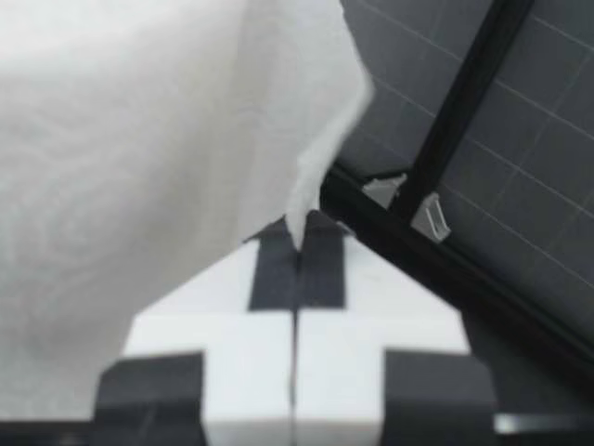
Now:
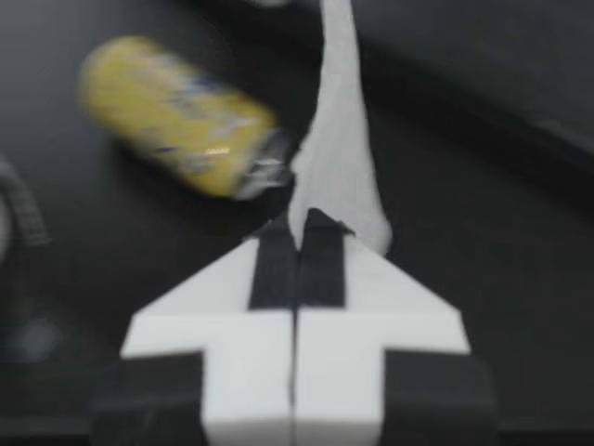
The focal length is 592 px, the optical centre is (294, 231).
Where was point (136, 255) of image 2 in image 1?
out of view
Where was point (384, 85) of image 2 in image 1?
[542, 337]
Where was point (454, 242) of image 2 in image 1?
out of view
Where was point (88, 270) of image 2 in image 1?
out of view
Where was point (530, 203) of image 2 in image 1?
out of view
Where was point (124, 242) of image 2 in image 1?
out of view
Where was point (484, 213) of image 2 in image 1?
out of view
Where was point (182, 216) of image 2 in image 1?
out of view
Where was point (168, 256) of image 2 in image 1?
out of view
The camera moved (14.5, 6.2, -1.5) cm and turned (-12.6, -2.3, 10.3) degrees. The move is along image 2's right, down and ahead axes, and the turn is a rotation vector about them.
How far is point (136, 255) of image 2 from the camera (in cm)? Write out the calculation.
Same point in image 1: out of view, so can't triangulate
Estimated depth ≈ 36.4 cm
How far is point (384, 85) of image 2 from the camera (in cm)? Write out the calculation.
Same point in image 1: (542, 337)
Lens distortion: small
With the camera's turn undone = (542, 337) rotated by (12.6, 2.3, -10.3) degrees = (572, 159)
Disparity in x = 572 - 384 = 188 px
Pixels from centre = 572 - 294 = 278 px
Depth = (focal length × move right - pixels from centre × move ahead) / disparity = (592 × 14.5 - 278 × (-1.5)) / 188 = (8584 - (-417)) / 188 = 9001 / 188 = 47.9 cm
